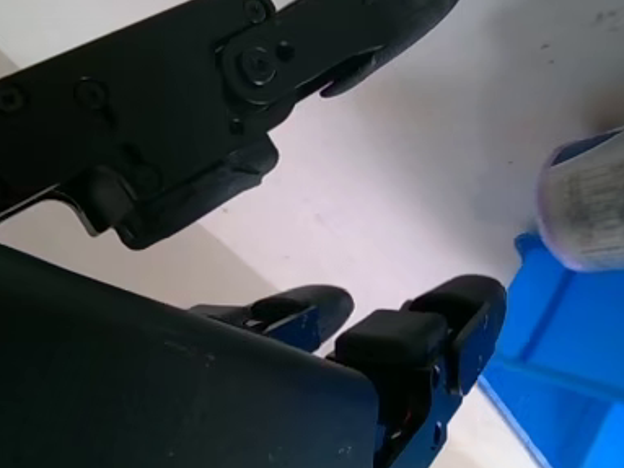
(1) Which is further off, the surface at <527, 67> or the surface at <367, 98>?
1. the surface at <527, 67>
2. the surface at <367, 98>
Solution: 2. the surface at <367, 98>
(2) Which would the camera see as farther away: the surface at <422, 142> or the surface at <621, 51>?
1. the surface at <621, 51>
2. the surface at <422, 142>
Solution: 2. the surface at <422, 142>
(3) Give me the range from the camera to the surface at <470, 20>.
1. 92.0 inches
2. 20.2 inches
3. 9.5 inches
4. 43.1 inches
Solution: 3. 9.5 inches
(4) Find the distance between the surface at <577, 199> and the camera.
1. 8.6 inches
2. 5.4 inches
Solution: 1. 8.6 inches
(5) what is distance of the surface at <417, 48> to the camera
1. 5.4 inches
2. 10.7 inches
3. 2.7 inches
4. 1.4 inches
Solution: 2. 10.7 inches
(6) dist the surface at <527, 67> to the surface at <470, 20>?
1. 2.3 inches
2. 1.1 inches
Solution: 2. 1.1 inches
